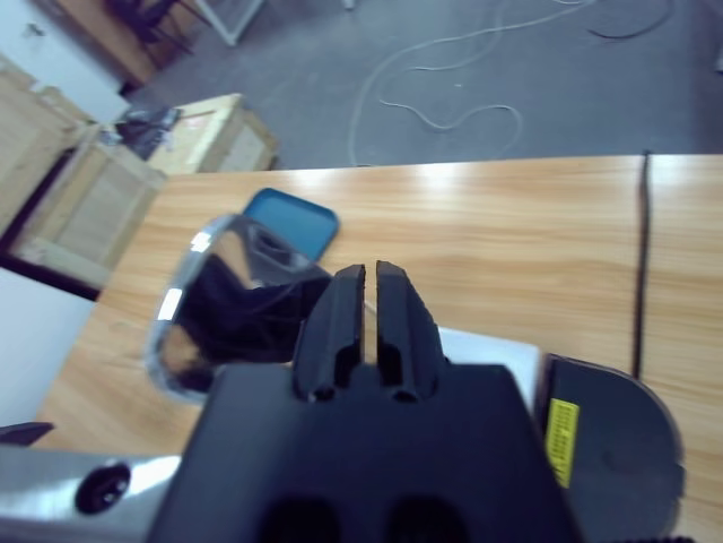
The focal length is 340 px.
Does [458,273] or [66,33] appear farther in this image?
[66,33]

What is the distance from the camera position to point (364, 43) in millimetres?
2235

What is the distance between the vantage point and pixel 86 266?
0.966m

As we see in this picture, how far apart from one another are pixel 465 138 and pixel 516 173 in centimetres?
121.5

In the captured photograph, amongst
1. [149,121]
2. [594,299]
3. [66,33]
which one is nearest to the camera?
[594,299]

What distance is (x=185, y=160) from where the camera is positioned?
1.272 m

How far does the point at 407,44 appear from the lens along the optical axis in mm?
2032

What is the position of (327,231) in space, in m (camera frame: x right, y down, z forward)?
(-0.073, -0.093, 0.569)

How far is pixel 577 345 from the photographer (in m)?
0.354

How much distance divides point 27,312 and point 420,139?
1580mm

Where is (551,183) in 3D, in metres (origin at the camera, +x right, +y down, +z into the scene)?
(0.239, -0.135, 0.441)

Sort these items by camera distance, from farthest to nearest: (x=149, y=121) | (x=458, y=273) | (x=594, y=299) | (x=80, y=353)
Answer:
(x=149, y=121), (x=80, y=353), (x=458, y=273), (x=594, y=299)

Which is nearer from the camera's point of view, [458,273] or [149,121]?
[458,273]

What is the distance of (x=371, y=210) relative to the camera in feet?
1.807

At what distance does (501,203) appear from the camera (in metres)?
0.460

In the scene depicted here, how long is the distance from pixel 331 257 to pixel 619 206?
39.0cm

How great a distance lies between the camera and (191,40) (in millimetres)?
3687

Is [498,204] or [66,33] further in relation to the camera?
[66,33]

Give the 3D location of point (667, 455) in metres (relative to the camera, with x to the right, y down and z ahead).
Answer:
(0.155, 0.088, 0.170)

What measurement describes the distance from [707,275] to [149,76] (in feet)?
14.903

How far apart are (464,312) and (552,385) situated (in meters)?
0.216

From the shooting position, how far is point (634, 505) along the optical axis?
16.8 cm

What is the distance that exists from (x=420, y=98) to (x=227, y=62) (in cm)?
227.9
